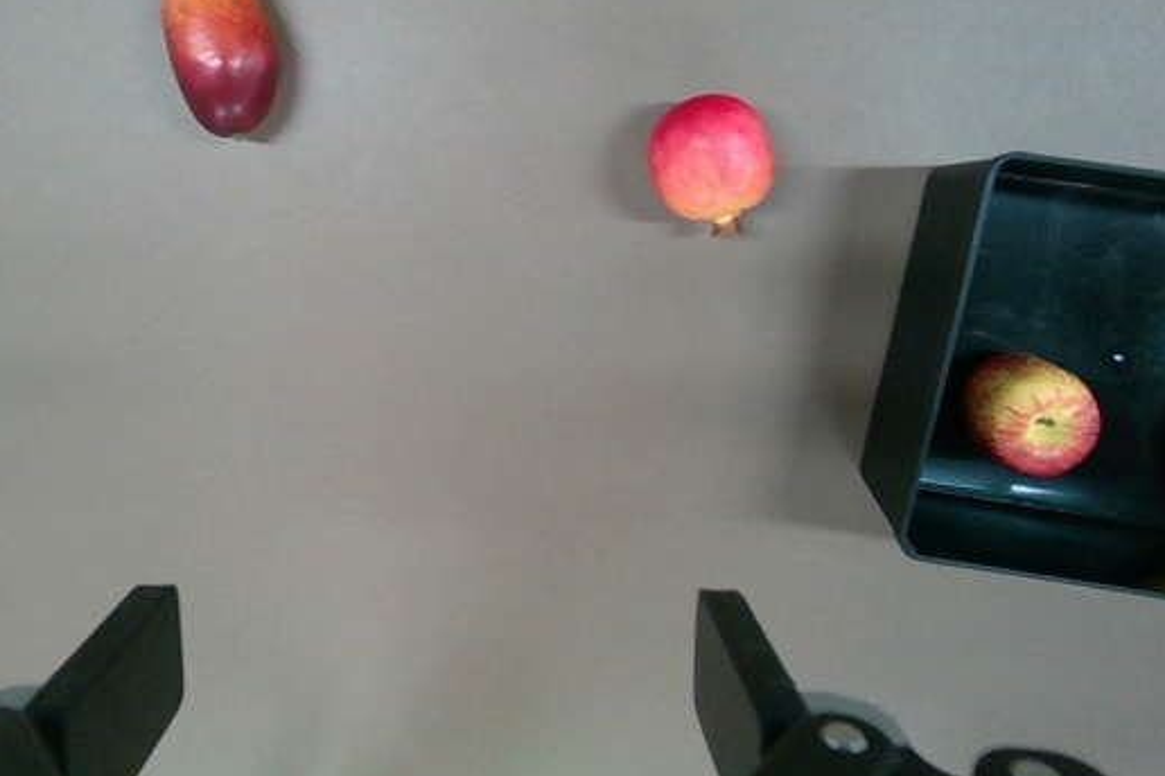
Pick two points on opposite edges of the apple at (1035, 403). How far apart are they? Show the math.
Actual span ≈ 6.9 cm
Edges: (1005, 465), (1056, 364)
Span in pixels = √((1056 - 1005)² + (465 - 364)²) = 113 px
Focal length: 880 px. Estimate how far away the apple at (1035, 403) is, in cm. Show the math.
Distance = focal length × actual span / span in pixels = 880 × 6.9 / 113 = 53.7 cm
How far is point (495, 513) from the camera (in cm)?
63.9
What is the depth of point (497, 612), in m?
0.653
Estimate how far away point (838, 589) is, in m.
0.630
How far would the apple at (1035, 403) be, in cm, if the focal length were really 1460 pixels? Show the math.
Distance = focal length × actual span / span in pixels = 1460 × 6.9 / 113 = 89.2 cm
